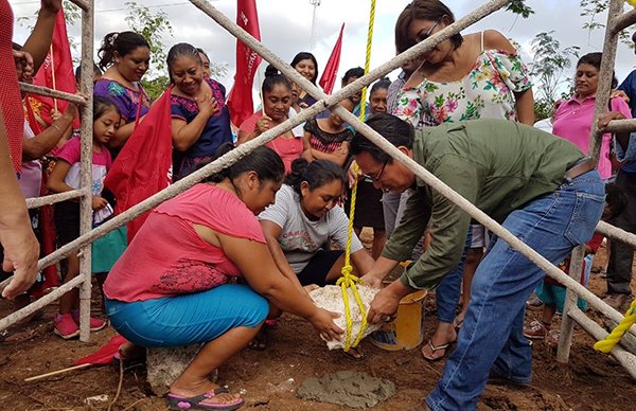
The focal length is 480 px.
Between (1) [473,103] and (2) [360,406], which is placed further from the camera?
(1) [473,103]

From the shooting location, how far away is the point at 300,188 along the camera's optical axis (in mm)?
3053

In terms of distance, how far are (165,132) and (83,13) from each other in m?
0.86

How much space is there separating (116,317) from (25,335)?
1.15 metres

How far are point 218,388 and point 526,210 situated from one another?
1.68 m

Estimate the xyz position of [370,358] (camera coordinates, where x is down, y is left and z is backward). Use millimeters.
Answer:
(937, -321, -2914)

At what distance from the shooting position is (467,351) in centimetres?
202

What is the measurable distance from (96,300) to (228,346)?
192 cm

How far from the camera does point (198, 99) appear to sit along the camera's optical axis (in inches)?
141

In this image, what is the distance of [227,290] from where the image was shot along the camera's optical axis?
2.35m

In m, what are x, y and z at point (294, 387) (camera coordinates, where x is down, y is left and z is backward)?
(0.95, 0.13, -2.50)

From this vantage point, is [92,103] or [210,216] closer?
[210,216]

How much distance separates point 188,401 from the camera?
2211 millimetres

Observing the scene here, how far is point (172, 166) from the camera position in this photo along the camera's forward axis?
3.42m

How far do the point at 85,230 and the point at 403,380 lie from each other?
6.66 feet

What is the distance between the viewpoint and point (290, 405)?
2283 mm

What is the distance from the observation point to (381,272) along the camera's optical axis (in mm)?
2742

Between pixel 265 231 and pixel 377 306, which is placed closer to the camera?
pixel 377 306

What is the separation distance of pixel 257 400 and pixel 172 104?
218cm

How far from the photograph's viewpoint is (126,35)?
3.53 m

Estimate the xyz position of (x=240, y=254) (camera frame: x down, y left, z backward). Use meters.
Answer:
(0.23, 0.36, -2.23)
